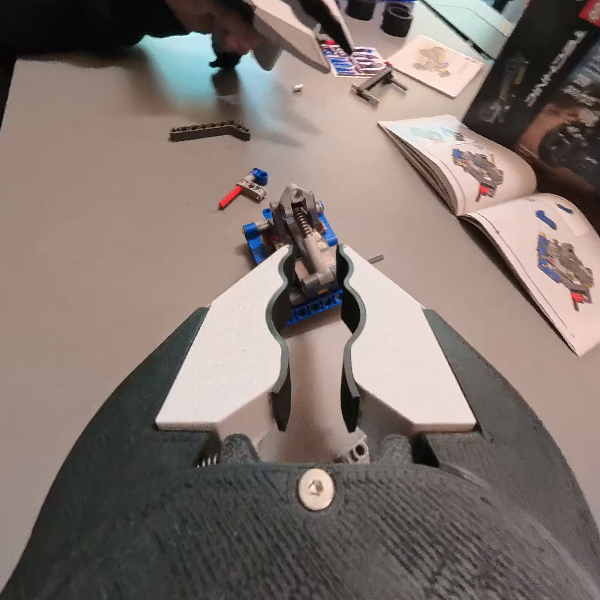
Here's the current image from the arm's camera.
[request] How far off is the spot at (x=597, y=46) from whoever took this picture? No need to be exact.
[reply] 21 centimeters.
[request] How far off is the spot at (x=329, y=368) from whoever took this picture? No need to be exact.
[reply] 18 centimeters.
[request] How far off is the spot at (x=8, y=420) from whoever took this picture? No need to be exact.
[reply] 15 centimeters.
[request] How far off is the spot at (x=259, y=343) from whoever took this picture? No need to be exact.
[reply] 8 centimeters.
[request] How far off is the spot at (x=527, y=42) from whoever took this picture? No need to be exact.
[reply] 24 centimeters.
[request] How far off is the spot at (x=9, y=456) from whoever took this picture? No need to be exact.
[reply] 15 centimeters.
